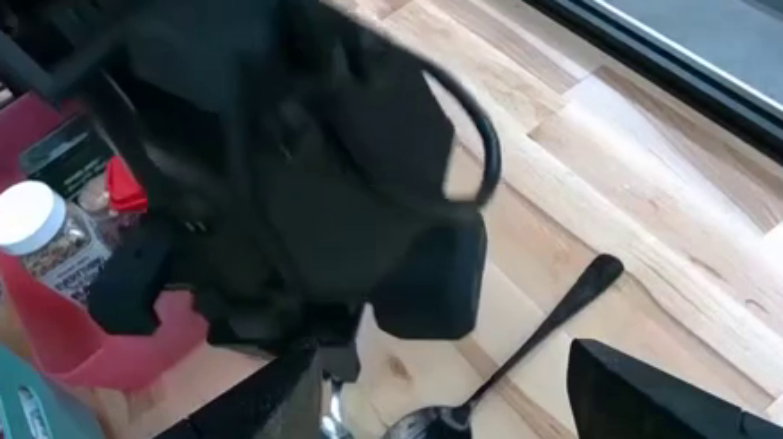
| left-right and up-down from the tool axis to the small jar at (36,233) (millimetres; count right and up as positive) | -222, -40 |
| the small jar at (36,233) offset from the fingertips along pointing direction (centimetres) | 22.7 |
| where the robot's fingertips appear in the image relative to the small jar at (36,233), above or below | below |
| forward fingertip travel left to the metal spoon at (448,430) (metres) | 0.187 |
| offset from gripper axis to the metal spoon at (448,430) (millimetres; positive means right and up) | 16, -145 |
